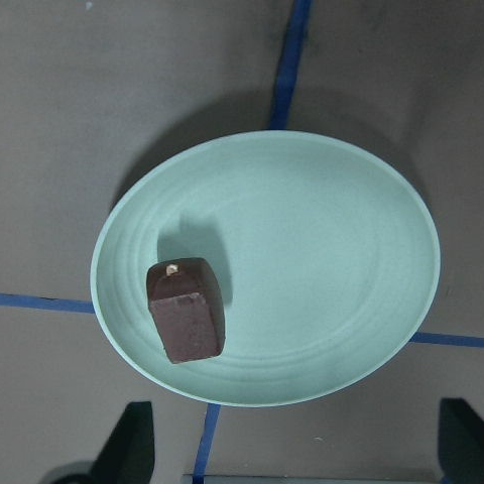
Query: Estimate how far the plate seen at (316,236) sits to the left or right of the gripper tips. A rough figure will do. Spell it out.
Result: two centimetres to the right
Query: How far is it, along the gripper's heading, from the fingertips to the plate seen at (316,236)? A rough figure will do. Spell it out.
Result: twelve centimetres
